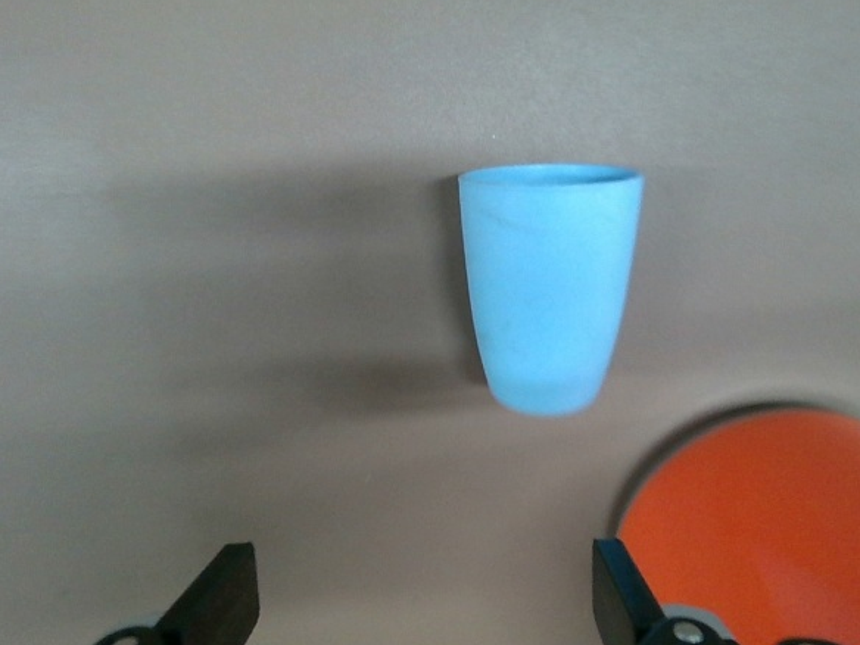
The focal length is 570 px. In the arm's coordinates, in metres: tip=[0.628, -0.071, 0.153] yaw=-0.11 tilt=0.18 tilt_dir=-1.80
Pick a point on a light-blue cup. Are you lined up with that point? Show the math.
Light-blue cup: at (550, 228)
Spot straight below the gripper: (446, 370)
Gap right in the picture ≈ 0.043 m
Gap up in the picture ≈ 0.082 m
Picture right, in the arm's axes = (cos(yaw), sin(yaw)) = (cos(-0.11), sin(-0.11)) = (0.994, -0.110)
Picture up, in the arm's axes = (-sin(yaw), cos(yaw)) = (0.110, 0.994)
Move = gap right × picture right + gap up × picture up = 0.043 × (0.994, -0.110) + 0.082 × (0.110, 0.994) = (0.052, 0.077) m
Goal = tip + move = (0.628, -0.071) + (0.052, 0.077) = (0.680, 0.006) m
Distance to move = √(0.052² + 0.077²) = 0.093 m
Lined up (within 0.02 m)? 0.093 ≥ 0.02, so no
